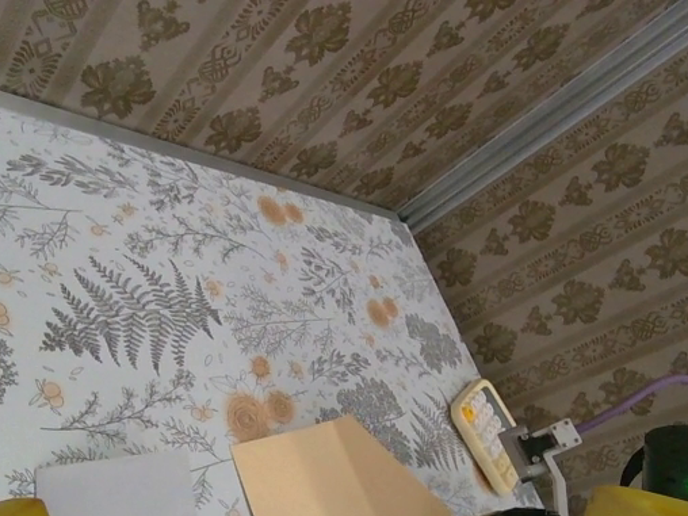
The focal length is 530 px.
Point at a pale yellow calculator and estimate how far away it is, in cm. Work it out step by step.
Pixel: (481, 416)
Opposite edges: (466, 389), (518, 481)
Apparent size = sqrt((518 - 466)**2 + (481 - 389)**2) = 106 px
True size ~ 13.0 cm
Distance = focal length * true size / apparent size = 530 * 13.0 / 106 = 65.0 cm
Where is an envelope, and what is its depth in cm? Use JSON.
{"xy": [343, 515], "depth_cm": 42.2}
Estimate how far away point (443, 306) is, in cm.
81.7
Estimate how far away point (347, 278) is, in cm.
64.6
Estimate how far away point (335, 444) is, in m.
0.457
